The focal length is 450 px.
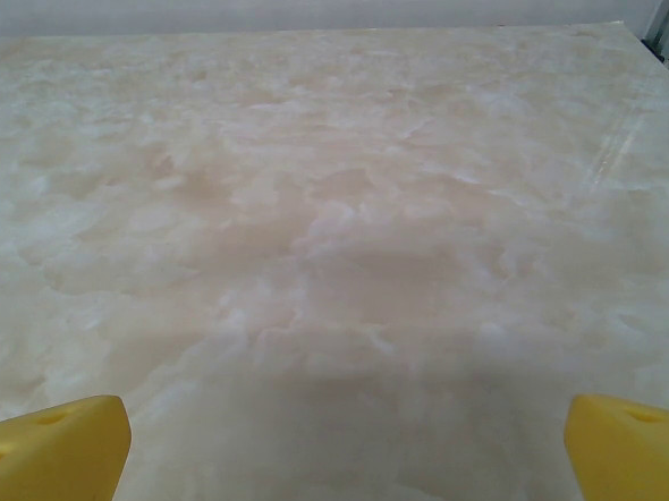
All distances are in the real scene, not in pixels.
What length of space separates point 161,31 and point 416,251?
350 millimetres

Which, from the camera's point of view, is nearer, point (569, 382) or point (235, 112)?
point (569, 382)

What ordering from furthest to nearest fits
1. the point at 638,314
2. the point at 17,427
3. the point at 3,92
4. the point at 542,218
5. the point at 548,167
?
the point at 3,92 → the point at 548,167 → the point at 542,218 → the point at 638,314 → the point at 17,427

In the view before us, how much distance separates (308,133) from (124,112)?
0.138 metres

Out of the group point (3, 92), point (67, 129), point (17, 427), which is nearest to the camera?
point (17, 427)

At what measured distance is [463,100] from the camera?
317mm

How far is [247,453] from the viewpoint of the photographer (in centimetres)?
16.3

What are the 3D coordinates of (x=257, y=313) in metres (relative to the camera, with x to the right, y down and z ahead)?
(-0.035, 0.029, 0.203)

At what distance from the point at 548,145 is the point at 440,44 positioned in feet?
0.507

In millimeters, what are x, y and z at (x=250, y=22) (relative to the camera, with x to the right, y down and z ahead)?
(-78, -212, 413)

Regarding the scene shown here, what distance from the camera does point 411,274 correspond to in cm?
21.4

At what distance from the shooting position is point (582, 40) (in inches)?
14.78

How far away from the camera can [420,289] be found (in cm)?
20.8

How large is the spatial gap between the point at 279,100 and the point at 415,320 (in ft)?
0.670

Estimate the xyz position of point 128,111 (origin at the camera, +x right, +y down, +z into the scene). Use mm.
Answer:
(-148, -100, 323)

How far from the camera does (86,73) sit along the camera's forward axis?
36.5 centimetres

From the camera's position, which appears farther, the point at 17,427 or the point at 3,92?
the point at 3,92

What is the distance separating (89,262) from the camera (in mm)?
228

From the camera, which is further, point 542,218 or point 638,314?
point 542,218

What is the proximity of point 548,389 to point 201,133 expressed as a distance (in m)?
0.254

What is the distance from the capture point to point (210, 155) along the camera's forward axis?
0.283 metres

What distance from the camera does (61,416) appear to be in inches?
3.21

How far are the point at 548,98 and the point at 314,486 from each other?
29.8 cm
